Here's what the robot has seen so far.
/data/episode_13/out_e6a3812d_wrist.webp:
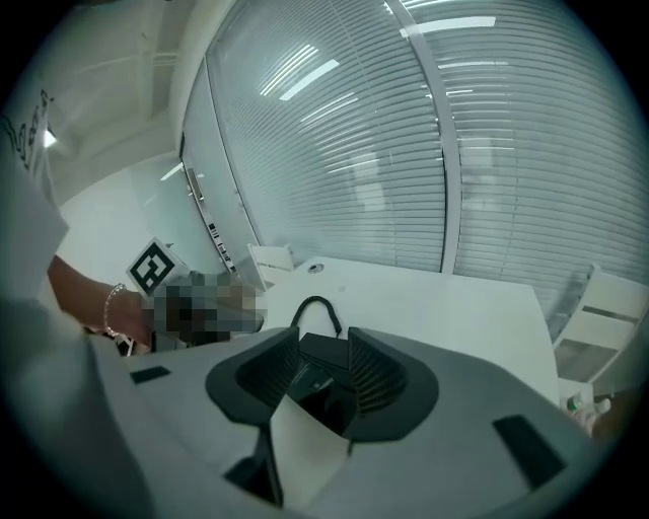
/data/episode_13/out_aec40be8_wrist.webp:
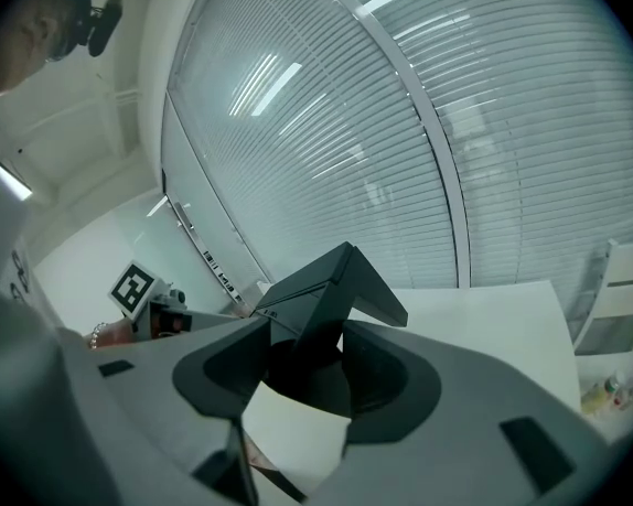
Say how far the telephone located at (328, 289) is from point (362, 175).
0.434m
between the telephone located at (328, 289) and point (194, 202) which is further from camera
Point (194, 202)
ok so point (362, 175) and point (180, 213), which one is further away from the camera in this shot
Point (180, 213)
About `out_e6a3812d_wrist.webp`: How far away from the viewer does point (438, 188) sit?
0.328m
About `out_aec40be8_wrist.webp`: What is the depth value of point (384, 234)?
0.507m
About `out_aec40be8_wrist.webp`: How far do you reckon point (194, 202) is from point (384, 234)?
1.598m
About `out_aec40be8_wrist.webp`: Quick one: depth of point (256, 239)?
0.984m
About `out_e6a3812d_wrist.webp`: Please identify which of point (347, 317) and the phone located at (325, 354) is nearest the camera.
The phone located at (325, 354)
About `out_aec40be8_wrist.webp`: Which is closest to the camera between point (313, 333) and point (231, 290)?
Point (313, 333)
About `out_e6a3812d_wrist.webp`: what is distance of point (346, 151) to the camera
0.426m
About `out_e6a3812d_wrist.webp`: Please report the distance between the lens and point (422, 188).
0.354m
